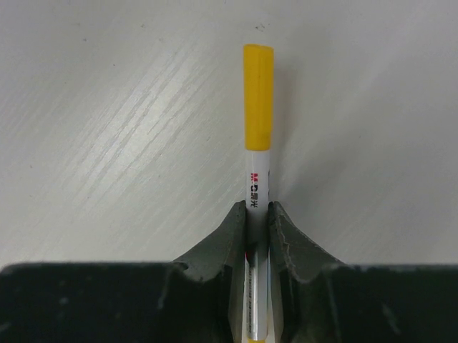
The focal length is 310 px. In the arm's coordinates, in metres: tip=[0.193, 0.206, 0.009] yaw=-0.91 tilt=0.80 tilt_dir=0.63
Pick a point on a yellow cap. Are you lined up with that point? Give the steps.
Yellow cap: at (257, 53)
Where the gripper would land if lowered vertically: (257, 205)
Offset right in the image ≈ -0.001 m
Offset up in the image ≈ 0.064 m
Image right, in the arm's axes = (cos(yaw), sin(yaw)) = (cos(-0.91), sin(-0.91)) = (0.614, -0.790)
Image up, in the arm's axes = (-sin(yaw), cos(yaw)) = (0.790, 0.614)
Move = offset right × image right + offset up × image up = -0.001 × (0.614, -0.790) + 0.064 × (0.790, 0.614) = (0.050, 0.040) m
Goal = tip + move = (0.193, 0.206) + (0.050, 0.040) = (0.243, 0.246) m
Length of the move = √(0.050² + 0.040²) = 0.064 m
Lined up (within 0.02 m)? 0.064 ≥ 0.02, so no
